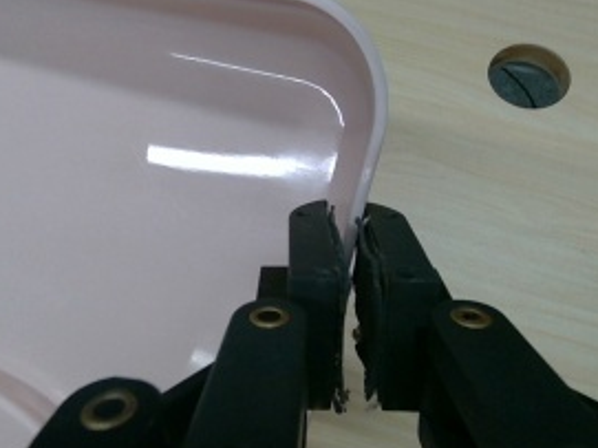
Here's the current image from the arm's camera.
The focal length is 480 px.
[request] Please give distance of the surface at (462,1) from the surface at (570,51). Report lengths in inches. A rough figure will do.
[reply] 3 in
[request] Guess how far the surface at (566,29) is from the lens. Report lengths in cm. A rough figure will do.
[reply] 31 cm
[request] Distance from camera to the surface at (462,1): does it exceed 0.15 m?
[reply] yes
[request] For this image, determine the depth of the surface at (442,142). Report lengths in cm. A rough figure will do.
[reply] 29 cm
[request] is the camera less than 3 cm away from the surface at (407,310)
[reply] no
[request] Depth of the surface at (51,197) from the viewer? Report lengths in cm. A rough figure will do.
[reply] 20 cm
